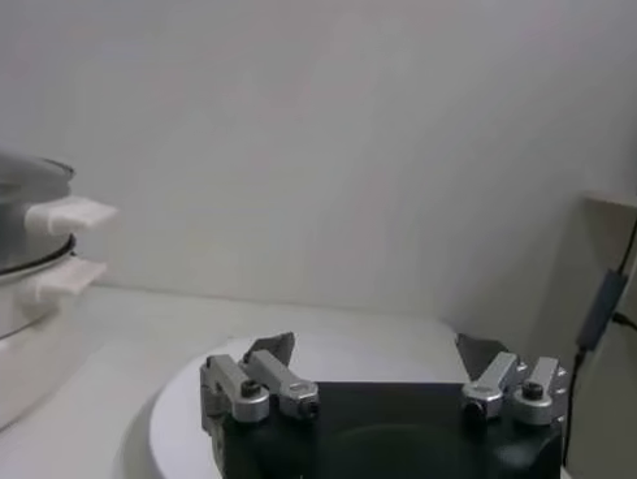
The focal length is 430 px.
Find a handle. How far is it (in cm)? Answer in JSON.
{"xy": [61, 216], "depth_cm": 34.2}
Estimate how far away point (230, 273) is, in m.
0.700
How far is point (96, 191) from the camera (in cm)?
65.3
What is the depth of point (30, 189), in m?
0.332
